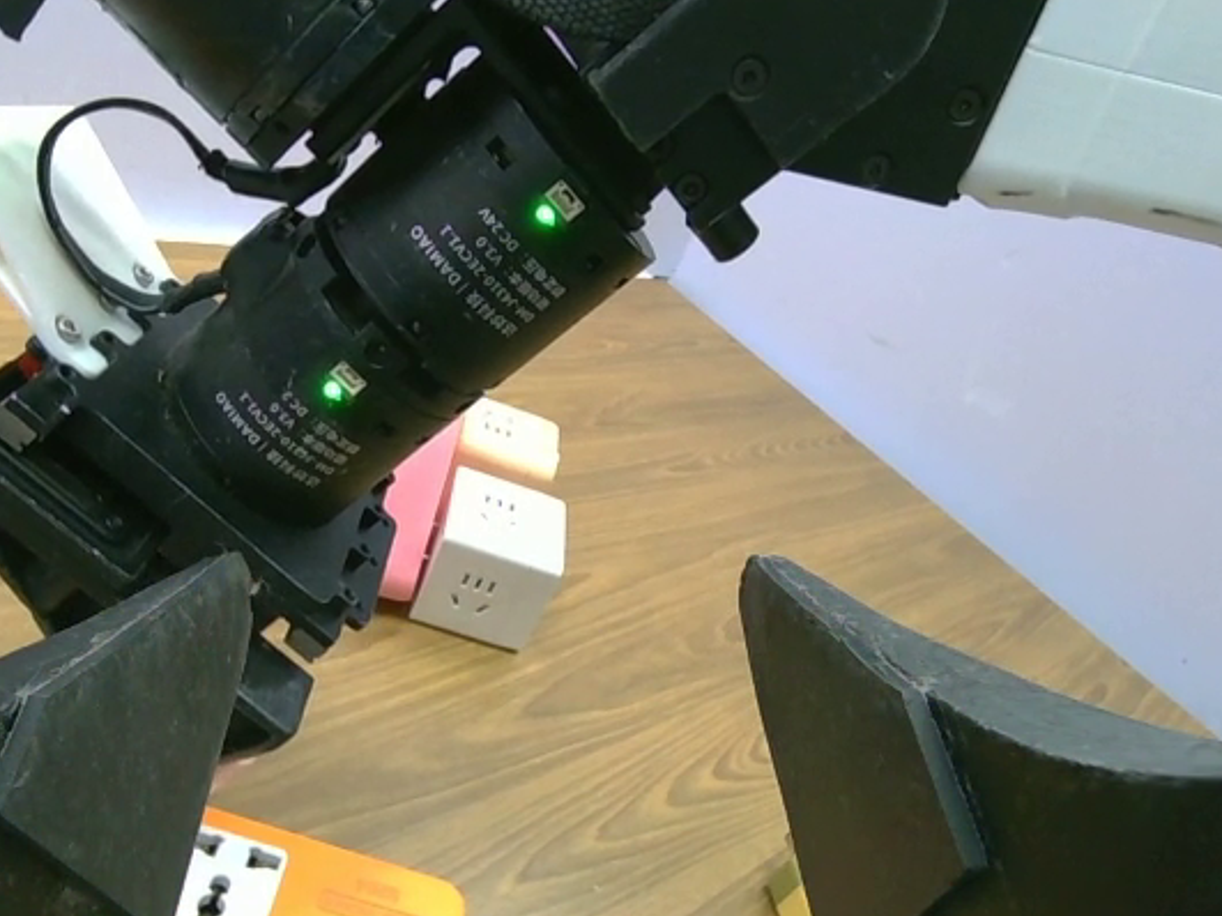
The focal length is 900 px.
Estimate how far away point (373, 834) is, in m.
0.34
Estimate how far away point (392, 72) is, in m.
0.16
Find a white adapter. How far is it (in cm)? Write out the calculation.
Pixel: (495, 565)
Edges: (472, 639), (521, 486)
Apparent span = √((521 - 472)² + (639 - 486)²) = 161 px
True span ≈ 7.9 cm
Depth = focal length · true span / apparent span = 900 · 7.9 / 161 = 44.2 cm
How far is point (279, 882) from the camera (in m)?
0.28
